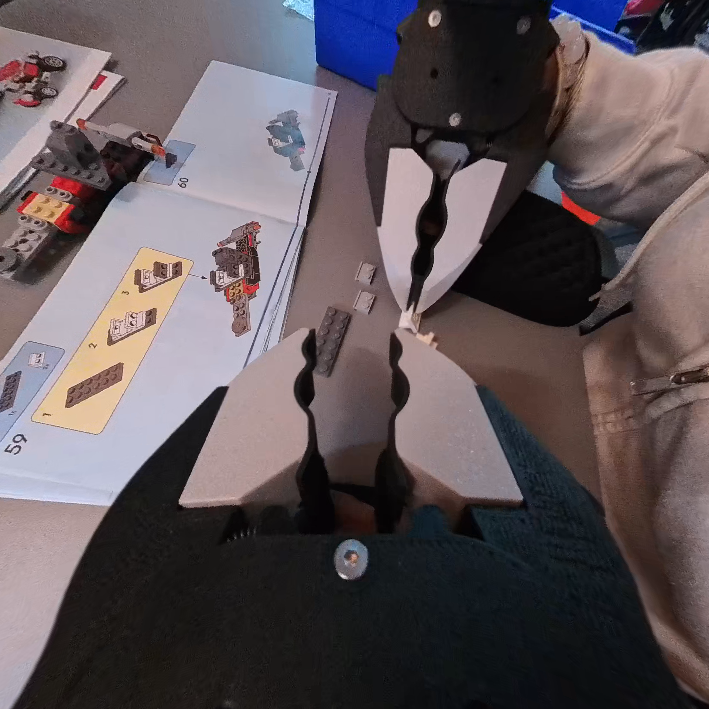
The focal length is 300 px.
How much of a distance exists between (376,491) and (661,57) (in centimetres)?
32.4

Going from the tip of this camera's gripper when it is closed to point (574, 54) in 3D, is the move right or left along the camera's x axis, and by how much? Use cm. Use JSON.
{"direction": "right", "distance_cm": 12.8}

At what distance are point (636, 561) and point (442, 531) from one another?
0.211m

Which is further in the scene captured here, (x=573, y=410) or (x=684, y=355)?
(x=573, y=410)

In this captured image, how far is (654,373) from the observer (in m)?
0.179

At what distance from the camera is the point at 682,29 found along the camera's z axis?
76.81 inches

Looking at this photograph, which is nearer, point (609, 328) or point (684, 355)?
point (684, 355)

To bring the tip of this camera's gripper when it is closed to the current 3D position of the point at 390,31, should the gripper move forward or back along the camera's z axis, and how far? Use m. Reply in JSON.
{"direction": "forward", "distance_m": 0.126}

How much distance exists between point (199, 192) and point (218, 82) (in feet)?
0.492

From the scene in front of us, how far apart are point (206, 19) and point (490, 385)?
47.7cm

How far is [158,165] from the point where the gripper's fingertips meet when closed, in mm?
219

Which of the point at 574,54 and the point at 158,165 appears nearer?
the point at 574,54

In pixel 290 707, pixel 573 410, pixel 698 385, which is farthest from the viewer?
pixel 573 410

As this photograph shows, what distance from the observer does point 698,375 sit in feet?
0.500

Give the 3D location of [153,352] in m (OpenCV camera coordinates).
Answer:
(-0.117, -0.001, 0.173)

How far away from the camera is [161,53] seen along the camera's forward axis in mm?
287

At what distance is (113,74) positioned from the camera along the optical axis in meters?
0.260

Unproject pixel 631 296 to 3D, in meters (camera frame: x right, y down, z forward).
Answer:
(0.210, -0.044, 0.226)

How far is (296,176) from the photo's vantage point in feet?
0.809

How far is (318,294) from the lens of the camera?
0.209 m

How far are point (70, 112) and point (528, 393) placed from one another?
408 millimetres

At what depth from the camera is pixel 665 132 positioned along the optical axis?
196 millimetres

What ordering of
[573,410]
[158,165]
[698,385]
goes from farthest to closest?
[158,165], [573,410], [698,385]

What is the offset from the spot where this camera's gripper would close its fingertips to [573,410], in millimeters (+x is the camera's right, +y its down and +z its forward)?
(152, 48, 62)

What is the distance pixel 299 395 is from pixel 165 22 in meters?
0.455

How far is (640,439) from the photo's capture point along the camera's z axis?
0.602 ft

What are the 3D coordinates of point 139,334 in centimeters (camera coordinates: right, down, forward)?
(-12.7, -1.2, 17.6)
